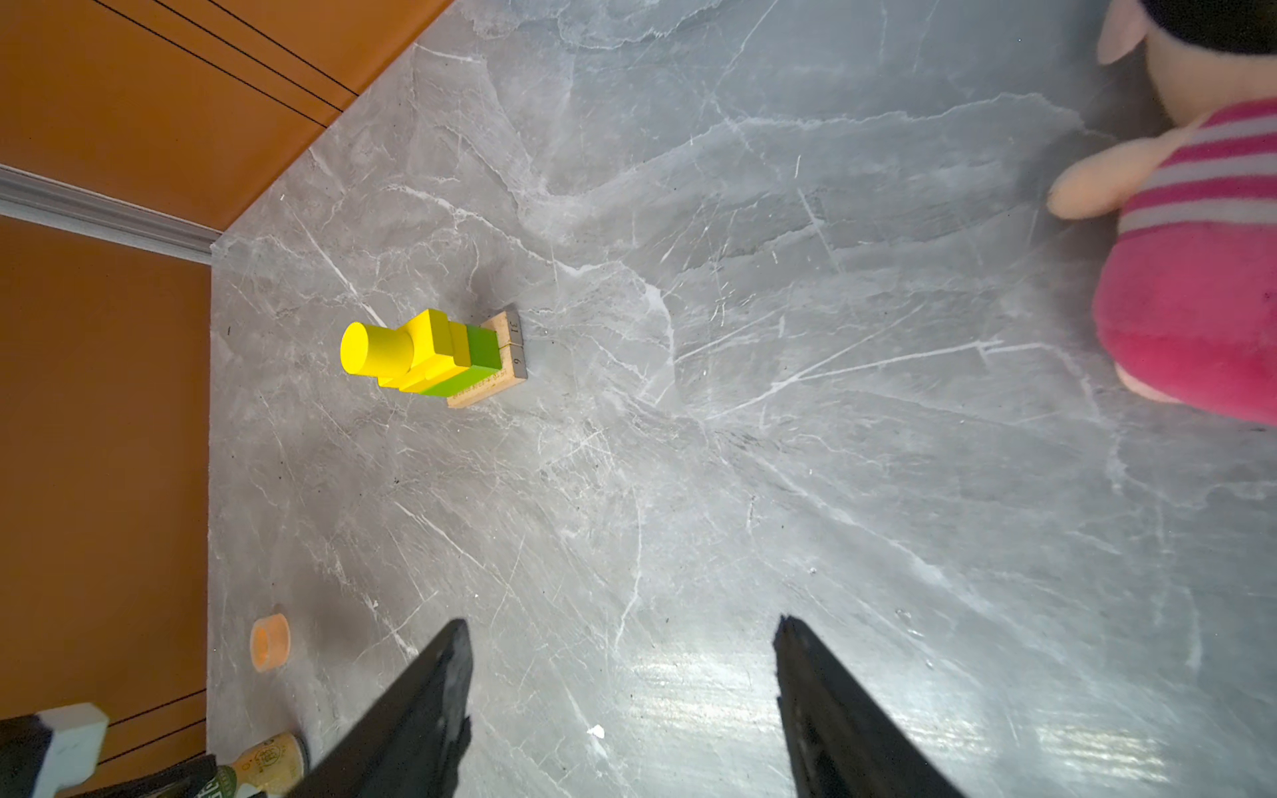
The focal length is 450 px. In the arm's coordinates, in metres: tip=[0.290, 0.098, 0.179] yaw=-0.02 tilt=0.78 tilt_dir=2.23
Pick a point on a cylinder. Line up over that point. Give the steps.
Cylinder: pixel (366, 350)
Spot straight below the gripper: (788, 521)
Error right in the picture ≈ -0.216 m
Error up in the picture ≈ 0.092 m
Picture right, in the arm's axes = (cos(yaw), sin(yaw)) = (cos(-0.02), sin(-0.02)) = (1.000, -0.020)
Picture up, in the arm's axes = (-sin(yaw), cos(yaw)) = (0.020, 1.000)
Move = error right × picture right + error up × picture up = -0.216 × (1.000, -0.020) + 0.092 × (0.020, 1.000) = (-0.214, 0.096) m
New position = tip + move = (0.290, 0.098) + (-0.214, 0.096) = (0.076, 0.194) m
Length of the move = √((-0.214)² + 0.096²) = 0.235 m
Lined up to begin with (within 0.02 m)? 0.235 ≥ 0.02, so no
